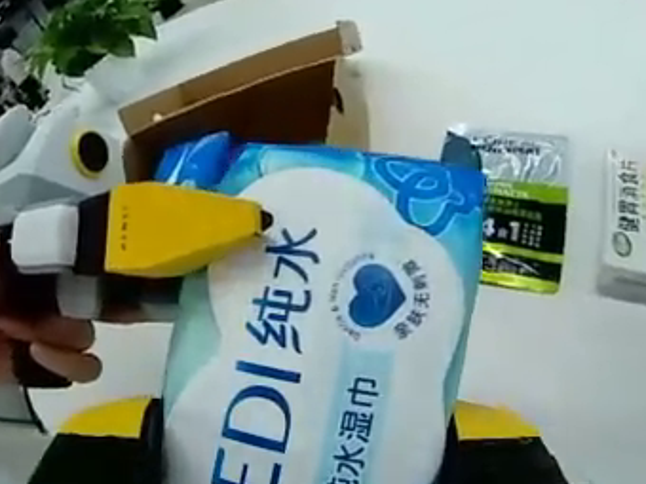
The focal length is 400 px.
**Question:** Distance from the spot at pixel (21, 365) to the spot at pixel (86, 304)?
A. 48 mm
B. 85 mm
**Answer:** B

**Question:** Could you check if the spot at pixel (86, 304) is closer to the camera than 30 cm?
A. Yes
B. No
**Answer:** A

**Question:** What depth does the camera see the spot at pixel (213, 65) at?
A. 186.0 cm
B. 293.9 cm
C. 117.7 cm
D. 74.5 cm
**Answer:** D

